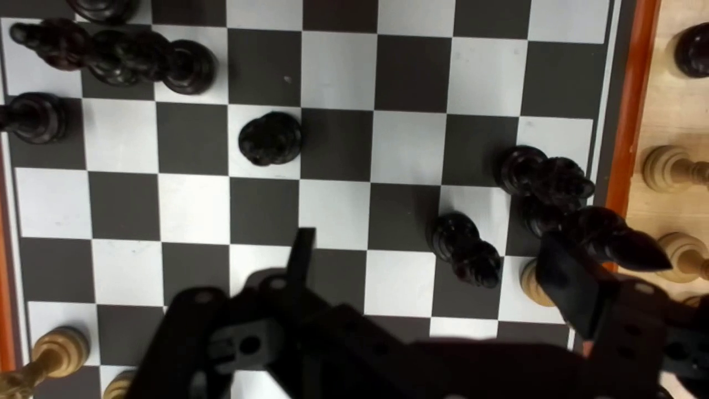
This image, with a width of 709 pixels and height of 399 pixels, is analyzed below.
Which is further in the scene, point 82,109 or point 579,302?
point 82,109

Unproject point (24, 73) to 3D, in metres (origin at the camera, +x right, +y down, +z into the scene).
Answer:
(-0.179, -0.068, 0.219)

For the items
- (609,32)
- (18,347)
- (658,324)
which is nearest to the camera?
(658,324)

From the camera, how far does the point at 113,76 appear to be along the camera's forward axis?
0.210 metres

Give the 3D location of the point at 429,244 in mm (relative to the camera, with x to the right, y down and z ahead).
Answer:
(43, 25, 235)

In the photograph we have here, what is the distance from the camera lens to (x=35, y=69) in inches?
8.62

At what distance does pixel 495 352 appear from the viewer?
91mm

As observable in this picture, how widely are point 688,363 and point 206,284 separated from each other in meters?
0.222

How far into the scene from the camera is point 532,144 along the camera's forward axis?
8.89 inches

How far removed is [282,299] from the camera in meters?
0.107

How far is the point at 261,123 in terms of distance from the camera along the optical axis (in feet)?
0.578

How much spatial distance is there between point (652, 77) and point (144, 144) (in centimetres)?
29.2

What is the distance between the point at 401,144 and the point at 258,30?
3.83 inches

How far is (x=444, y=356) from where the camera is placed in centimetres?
8.5

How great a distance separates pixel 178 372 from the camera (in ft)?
0.265

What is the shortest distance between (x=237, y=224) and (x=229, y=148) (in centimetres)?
4.4

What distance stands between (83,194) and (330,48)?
0.532 ft

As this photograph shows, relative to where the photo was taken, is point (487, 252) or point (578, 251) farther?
point (487, 252)

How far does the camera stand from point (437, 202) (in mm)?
231

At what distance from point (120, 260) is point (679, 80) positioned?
0.343 m

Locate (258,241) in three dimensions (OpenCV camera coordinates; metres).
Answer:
(-0.057, 0.024, 0.236)

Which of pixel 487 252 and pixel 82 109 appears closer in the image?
pixel 487 252

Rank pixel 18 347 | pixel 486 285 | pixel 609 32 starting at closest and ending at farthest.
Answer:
pixel 486 285, pixel 609 32, pixel 18 347
